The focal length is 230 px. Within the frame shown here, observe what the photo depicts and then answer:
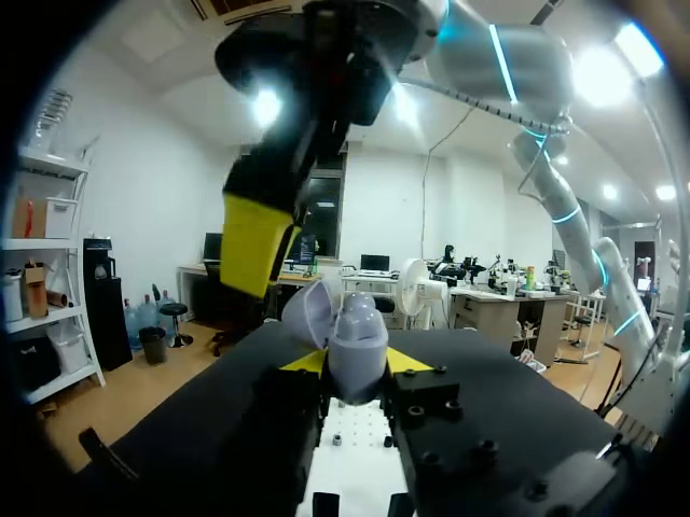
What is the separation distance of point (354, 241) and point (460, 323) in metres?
1.636

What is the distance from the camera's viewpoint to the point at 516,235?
95.51 inches

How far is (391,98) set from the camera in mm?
1758

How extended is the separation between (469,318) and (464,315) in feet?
0.267

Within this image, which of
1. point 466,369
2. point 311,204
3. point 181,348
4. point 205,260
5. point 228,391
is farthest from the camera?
point 311,204

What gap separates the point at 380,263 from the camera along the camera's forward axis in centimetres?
260.6

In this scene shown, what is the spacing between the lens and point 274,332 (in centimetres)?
58.2

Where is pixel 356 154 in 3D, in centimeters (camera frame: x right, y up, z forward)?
(1.5, 145.5, 278.8)

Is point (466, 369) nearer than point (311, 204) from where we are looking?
Yes

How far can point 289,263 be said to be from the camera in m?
2.426

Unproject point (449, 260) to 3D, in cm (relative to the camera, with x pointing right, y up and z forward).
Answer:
(86.0, 3.0, 195.8)

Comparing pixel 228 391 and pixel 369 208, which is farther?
pixel 369 208

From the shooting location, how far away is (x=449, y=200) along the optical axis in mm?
2679

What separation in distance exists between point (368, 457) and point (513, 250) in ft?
10.075

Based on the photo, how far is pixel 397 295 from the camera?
120.3cm

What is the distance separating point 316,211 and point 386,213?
3.027 ft

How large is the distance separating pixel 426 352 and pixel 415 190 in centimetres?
258.1

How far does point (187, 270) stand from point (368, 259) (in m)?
2.114

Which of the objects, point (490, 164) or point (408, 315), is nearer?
point (408, 315)

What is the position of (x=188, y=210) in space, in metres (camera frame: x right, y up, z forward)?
(-2.032, 0.644, 2.160)

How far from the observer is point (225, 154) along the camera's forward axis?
2.741 metres

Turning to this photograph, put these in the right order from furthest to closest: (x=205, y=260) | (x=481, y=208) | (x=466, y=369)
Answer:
(x=481, y=208), (x=205, y=260), (x=466, y=369)

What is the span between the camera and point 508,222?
2503 millimetres
